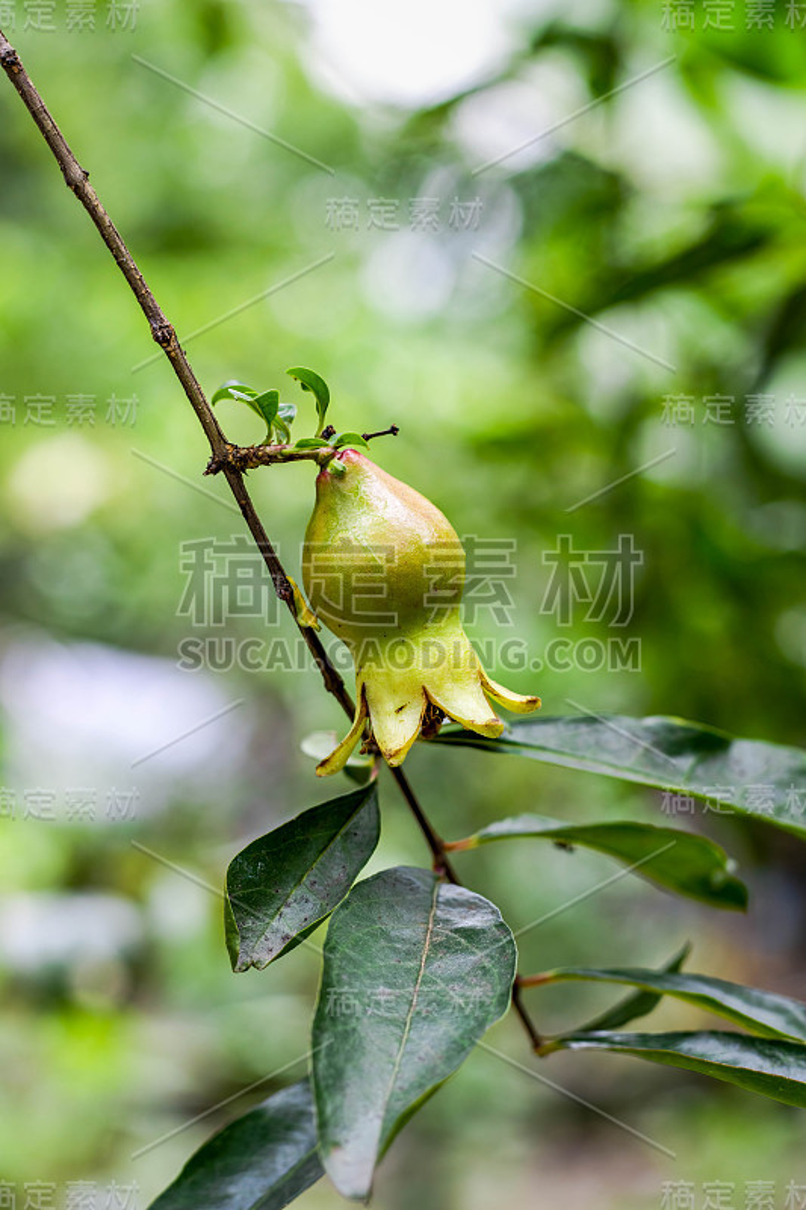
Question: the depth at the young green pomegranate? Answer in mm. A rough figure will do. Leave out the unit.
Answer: 216

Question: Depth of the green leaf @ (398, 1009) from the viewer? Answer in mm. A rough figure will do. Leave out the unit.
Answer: 193

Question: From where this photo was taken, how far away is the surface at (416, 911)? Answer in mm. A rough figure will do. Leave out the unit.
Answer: 217

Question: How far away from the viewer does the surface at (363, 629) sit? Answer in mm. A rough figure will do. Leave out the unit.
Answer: 218

